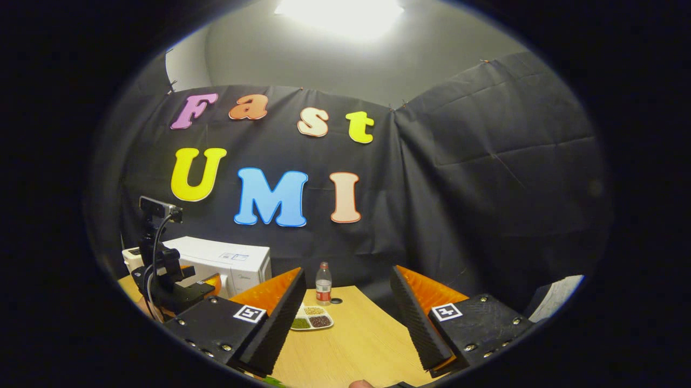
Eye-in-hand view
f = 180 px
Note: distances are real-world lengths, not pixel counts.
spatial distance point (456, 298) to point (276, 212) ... 79 cm
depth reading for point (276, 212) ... 76 cm
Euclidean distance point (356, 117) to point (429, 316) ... 115 cm
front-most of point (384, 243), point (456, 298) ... point (456, 298)
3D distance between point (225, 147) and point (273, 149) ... 26 cm
